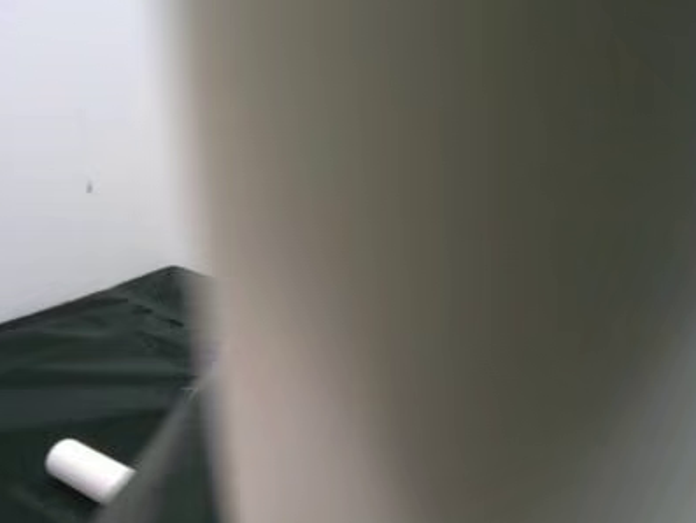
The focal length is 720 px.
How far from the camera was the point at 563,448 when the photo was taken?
0.054 m

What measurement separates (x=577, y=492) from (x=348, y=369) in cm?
2.1

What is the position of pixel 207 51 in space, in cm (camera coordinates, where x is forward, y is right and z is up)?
(5.8, -1.1, 1.7)

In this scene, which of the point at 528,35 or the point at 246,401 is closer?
the point at 528,35

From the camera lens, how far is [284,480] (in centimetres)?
6.3

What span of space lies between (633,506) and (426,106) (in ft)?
0.123

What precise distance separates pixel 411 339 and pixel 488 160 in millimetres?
14

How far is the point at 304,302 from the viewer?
57 mm

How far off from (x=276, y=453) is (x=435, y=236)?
0.027 metres

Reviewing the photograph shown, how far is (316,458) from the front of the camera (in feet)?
0.198

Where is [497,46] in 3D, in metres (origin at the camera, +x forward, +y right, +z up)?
(0.046, 0.010, 0.014)

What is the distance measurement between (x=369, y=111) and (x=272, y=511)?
0.038 meters

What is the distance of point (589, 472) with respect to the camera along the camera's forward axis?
0.055m

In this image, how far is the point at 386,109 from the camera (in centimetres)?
5.0

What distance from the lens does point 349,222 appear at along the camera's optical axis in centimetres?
5.3

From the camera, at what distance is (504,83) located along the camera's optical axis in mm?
46

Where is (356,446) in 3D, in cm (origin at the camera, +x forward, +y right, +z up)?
(5.8, 0.1, -1.5)

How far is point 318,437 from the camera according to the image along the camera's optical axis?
6.0cm
